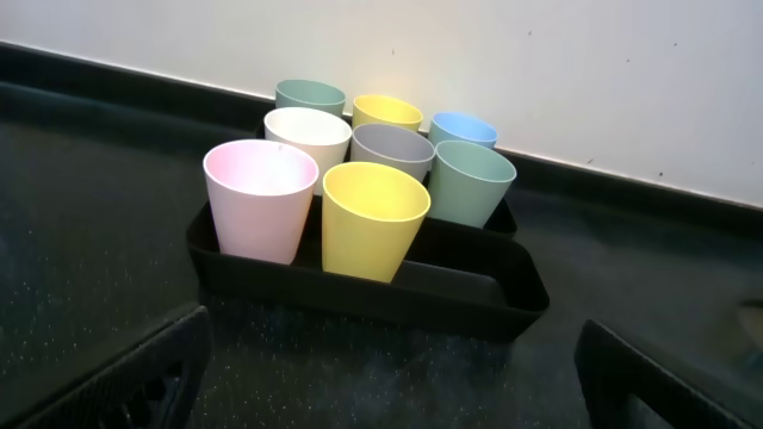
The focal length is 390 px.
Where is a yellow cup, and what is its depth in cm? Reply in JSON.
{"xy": [377, 201], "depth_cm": 30.3}
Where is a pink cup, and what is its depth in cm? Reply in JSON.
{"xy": [260, 172], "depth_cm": 29.2}
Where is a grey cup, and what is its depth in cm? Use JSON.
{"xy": [388, 144], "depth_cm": 37.6}
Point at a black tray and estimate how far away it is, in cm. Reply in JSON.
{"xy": [481, 269], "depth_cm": 35.5}
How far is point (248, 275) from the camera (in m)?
0.260
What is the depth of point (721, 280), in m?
0.448
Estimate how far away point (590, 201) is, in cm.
52.2
